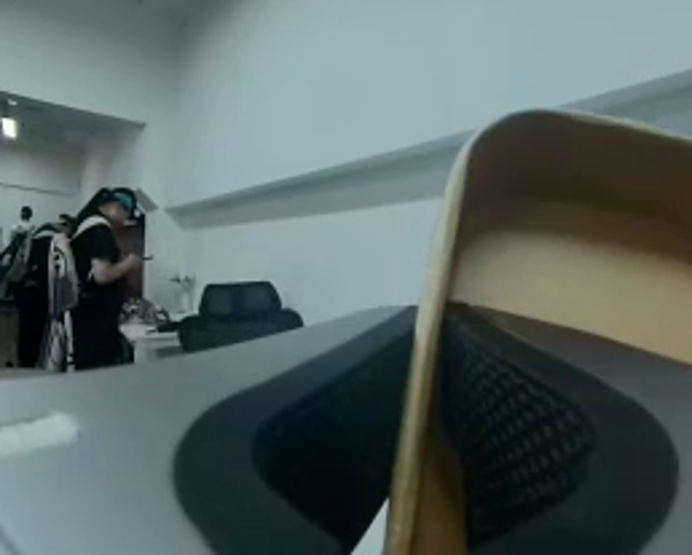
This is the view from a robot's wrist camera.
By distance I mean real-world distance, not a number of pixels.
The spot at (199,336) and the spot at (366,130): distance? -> 3.7 ft.
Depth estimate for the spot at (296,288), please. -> 6.7 ft.
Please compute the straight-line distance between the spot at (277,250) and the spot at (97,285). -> 3.3 ft.
